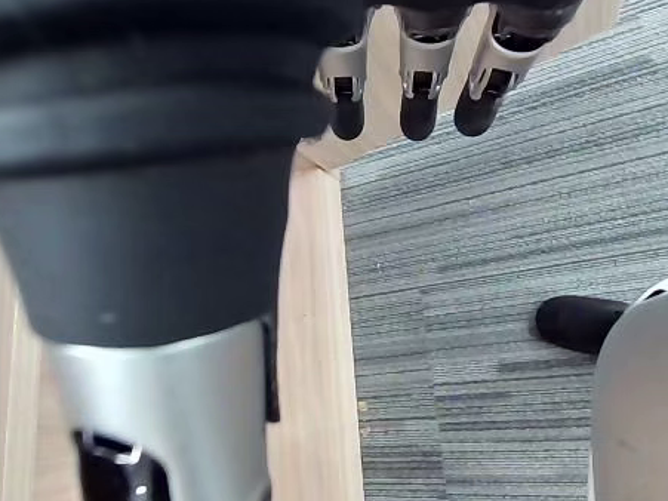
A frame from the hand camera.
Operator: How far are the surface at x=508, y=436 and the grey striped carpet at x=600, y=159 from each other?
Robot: ~38.6 centimetres
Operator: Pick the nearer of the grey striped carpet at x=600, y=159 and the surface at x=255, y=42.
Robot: the surface at x=255, y=42
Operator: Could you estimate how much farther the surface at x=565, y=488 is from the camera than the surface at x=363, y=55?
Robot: ~40.1 centimetres
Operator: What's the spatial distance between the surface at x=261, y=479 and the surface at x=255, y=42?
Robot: ~6.3 centimetres
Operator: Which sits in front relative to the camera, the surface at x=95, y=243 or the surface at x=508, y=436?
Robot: the surface at x=95, y=243
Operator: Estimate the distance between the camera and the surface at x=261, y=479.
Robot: ~7.1 centimetres
